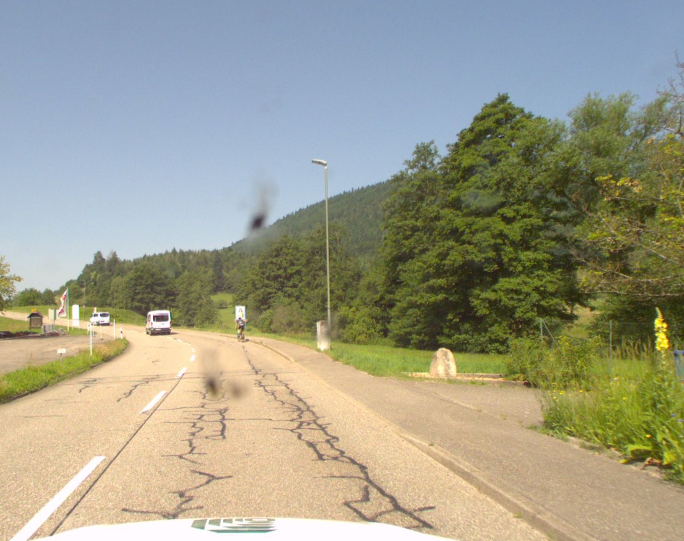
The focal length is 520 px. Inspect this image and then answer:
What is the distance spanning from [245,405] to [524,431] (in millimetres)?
4379

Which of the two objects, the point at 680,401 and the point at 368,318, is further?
the point at 368,318

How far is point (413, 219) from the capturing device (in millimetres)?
56819

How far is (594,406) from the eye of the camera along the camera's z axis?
6.71 m

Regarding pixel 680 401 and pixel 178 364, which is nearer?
pixel 680 401

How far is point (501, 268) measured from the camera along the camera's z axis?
47.3 meters

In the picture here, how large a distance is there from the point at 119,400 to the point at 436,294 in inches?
1478

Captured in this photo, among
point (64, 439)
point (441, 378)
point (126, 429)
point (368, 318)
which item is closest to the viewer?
point (64, 439)

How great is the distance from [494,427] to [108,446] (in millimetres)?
4901

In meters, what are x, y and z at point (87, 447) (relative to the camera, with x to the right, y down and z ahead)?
(-3.15, 2.16, 5.76)

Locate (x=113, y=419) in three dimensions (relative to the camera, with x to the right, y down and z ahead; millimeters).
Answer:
(-3682, 2361, 7587)

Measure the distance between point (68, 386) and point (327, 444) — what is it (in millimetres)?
9826

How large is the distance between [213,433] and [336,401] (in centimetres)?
288

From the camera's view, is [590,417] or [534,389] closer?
[590,417]

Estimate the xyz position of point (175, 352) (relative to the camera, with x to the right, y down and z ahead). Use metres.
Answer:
(-8.63, 4.10, 25.18)

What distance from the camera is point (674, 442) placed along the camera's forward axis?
5.50 m

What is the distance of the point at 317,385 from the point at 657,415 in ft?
22.5

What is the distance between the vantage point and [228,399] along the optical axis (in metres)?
9.51

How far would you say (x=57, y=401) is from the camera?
9.95 metres

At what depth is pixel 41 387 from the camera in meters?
12.3

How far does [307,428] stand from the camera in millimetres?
6943

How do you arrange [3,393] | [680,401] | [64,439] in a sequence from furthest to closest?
1. [3,393]
2. [64,439]
3. [680,401]

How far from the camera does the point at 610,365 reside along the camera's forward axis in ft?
23.2
